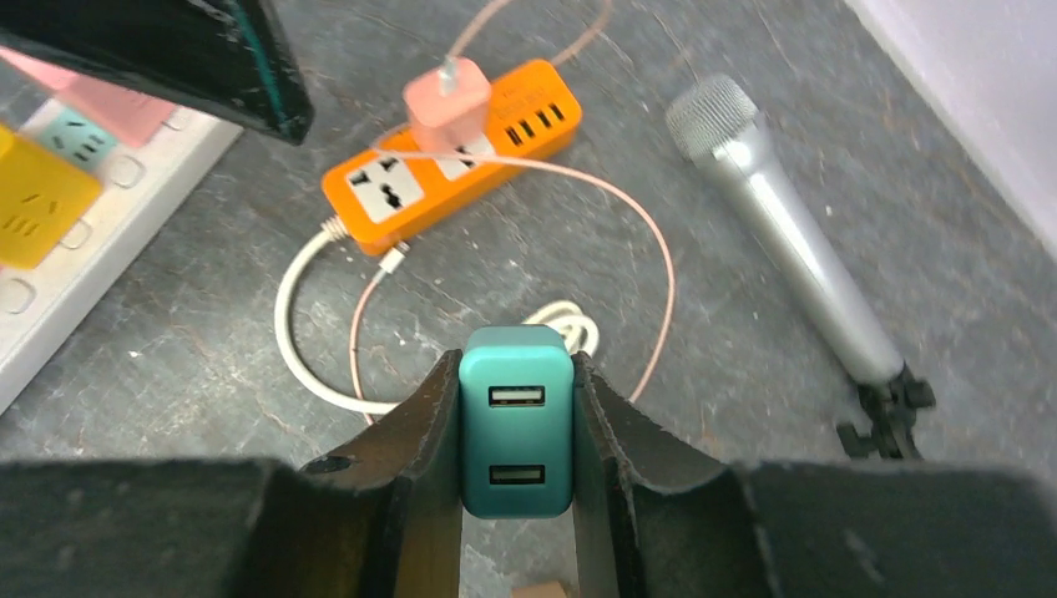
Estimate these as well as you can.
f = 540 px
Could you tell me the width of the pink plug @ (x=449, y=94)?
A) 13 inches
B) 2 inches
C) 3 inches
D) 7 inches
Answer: B
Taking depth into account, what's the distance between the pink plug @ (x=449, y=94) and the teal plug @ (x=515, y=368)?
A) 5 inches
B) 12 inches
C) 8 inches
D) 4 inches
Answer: C
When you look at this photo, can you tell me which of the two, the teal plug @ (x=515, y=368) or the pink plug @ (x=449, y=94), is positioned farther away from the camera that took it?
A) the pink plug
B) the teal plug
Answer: A
